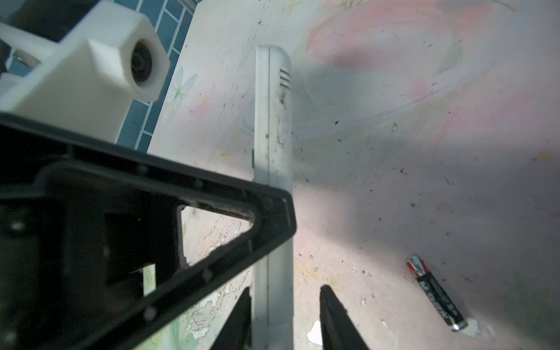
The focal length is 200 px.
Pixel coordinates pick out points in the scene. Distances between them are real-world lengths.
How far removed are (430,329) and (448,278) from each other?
0.033 m

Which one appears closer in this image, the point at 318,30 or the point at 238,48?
the point at 318,30

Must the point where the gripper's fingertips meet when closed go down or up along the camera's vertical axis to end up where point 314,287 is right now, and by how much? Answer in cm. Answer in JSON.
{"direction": "down", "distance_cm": 3.7}

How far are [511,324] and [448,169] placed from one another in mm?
91

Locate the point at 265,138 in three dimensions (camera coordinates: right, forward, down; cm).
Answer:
(-0.7, 7.5, -1.6)

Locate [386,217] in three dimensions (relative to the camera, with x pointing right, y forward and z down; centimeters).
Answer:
(8.1, 15.8, 2.5)

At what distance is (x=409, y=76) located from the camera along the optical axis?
17.2 centimetres

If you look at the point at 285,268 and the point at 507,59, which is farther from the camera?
the point at 507,59

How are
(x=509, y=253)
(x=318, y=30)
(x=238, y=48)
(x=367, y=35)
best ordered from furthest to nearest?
1. (x=238, y=48)
2. (x=318, y=30)
3. (x=367, y=35)
4. (x=509, y=253)

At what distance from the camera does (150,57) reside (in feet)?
0.342

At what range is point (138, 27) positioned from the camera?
0.091 meters

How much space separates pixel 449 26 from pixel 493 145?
102 millimetres

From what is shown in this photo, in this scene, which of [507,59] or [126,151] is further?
[507,59]

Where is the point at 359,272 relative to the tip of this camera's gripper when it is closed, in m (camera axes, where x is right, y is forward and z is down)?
(0.062, 0.066, 0.017)

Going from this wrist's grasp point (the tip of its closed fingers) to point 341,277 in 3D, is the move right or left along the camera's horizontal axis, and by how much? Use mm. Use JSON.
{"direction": "right", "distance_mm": 48}

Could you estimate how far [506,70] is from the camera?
5.43 inches

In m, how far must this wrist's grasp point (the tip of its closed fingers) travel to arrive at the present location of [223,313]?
0.176

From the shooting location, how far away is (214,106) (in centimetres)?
33.9

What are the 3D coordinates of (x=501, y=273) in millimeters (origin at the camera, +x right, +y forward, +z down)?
(130, 118, 50)

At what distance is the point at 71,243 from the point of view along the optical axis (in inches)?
2.01

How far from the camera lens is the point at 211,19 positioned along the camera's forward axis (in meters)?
0.424

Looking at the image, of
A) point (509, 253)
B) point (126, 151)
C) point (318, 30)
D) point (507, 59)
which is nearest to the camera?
point (126, 151)

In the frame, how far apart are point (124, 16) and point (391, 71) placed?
0.196 meters

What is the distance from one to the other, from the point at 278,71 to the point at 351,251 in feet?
0.466

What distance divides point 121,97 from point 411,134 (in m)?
0.198

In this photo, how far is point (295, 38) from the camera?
26.4 centimetres

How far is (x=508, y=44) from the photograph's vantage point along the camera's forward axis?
0.140 metres
